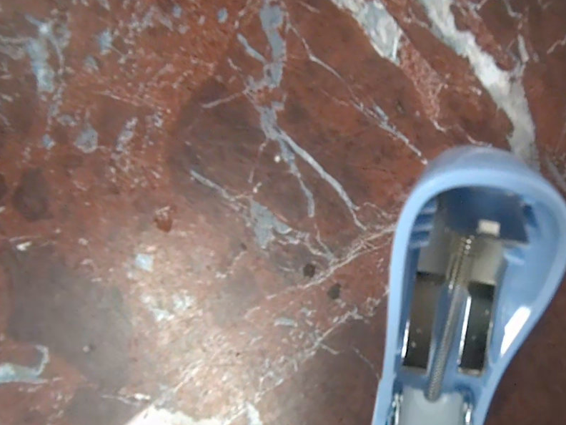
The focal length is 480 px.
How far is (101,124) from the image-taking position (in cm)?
13.1

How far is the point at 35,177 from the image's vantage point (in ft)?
0.441

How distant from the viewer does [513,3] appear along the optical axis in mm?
110

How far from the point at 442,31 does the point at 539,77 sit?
0.026 m

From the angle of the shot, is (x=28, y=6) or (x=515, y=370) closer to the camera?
(x=515, y=370)

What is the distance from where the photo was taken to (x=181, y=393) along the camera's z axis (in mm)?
126

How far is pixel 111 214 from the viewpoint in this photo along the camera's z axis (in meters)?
0.130

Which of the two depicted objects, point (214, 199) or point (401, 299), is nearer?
point (401, 299)

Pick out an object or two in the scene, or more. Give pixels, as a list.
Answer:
- open blue stapler (477, 213)

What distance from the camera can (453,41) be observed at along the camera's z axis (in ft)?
0.370

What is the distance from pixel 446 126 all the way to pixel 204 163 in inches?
2.31

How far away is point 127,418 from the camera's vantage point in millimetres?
129

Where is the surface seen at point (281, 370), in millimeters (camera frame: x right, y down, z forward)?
(1, 36, 121)

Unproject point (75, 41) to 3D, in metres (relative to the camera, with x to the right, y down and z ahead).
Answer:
(-0.046, -0.037, 0.133)

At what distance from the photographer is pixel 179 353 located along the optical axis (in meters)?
0.126

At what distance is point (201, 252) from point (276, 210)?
0.020m

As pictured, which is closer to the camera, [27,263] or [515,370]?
[515,370]

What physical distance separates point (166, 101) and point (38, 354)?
0.064 metres
